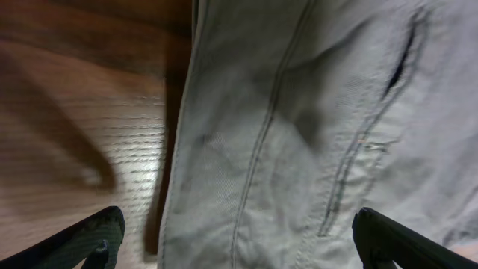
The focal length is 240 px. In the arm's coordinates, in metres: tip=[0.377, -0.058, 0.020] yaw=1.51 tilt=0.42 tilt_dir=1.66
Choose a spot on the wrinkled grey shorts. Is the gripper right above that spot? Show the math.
Wrinkled grey shorts: at (327, 128)
Going straight down, the gripper lands at: (214, 181)
Offset right in the picture ≈ 0.068 m
Offset up in the picture ≈ 0.019 m
Picture right, in the arm's axes = (cos(yaw), sin(yaw)) = (cos(1.51), sin(1.51)) = (0.061, 0.998)
Picture up, in the arm's axes = (-sin(yaw), cos(yaw)) = (-0.998, 0.061)
Move = offset right · picture right + offset up · picture up = 0.068 · (0.061, 0.998) + 0.019 · (-0.998, 0.061) = (-0.015, 0.069) m
New position = tip + move = (0.377, -0.058) + (-0.015, 0.069) = (0.362, 0.011) m
Length of the move = √((-0.015)² + 0.069²) = 0.071 m
Lined up (within 0.02 m)? 0.071 ≥ 0.02, so no
